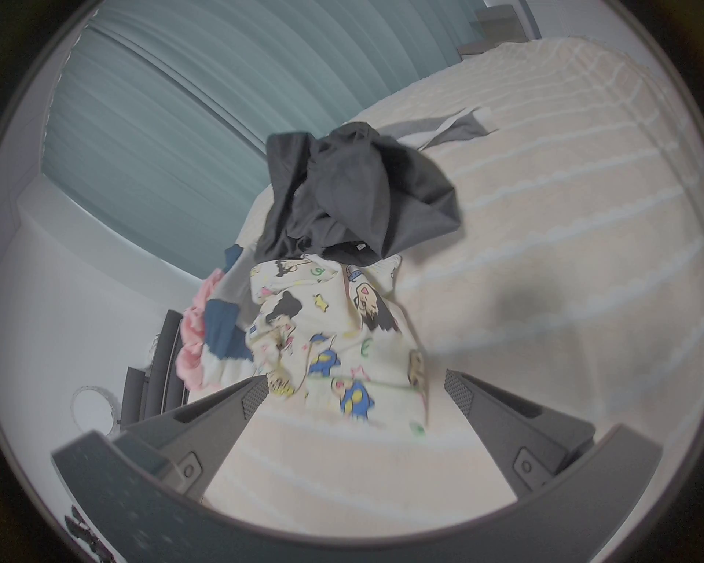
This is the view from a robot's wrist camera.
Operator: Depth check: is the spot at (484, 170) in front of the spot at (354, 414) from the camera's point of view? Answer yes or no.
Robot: no
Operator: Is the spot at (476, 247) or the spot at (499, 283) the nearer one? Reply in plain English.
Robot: Looks like the spot at (499, 283).
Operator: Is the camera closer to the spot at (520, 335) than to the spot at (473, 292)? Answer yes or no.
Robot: yes
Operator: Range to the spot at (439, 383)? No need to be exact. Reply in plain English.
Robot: The camera is 14 cm from the spot at (439, 383).
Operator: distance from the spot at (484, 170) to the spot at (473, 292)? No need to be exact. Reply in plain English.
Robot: Best guess: 18 cm.
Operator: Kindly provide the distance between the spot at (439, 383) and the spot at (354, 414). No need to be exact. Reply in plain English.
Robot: Roughly 9 cm in a straight line.
